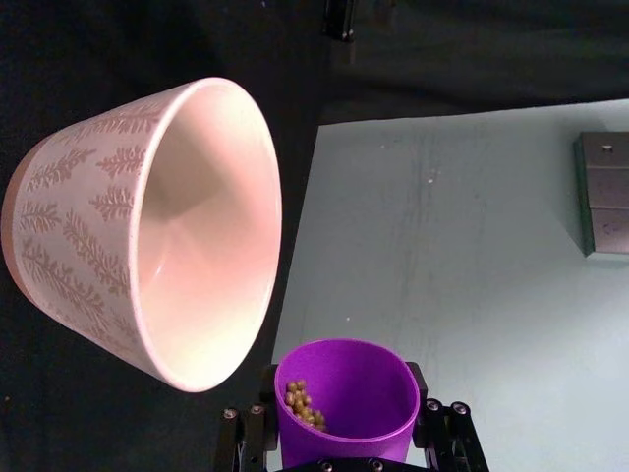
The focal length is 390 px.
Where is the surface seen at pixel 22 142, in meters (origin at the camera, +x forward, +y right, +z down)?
(0.157, -0.119, -0.039)

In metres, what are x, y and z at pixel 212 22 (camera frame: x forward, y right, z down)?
(0.289, -0.076, -0.161)

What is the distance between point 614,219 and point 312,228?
575mm

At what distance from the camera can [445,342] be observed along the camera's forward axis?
70.7cm

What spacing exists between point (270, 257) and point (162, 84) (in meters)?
0.127

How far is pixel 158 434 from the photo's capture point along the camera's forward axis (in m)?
0.274

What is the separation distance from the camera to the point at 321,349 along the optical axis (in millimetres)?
159

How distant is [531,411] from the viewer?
25.23 inches

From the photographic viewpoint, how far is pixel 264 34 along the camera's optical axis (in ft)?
1.230

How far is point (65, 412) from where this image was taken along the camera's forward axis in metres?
0.194

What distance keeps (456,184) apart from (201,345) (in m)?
0.748

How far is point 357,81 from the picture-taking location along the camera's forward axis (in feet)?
2.750

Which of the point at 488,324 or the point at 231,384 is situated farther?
the point at 488,324

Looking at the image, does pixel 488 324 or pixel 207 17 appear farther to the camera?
pixel 488 324

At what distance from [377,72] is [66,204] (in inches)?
32.25

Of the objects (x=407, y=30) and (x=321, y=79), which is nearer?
(x=321, y=79)

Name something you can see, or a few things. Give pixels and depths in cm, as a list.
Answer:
- bowl (148, 226): 22.2 cm
- cup (344, 393): 16.2 cm

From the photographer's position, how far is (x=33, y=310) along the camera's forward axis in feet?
0.554
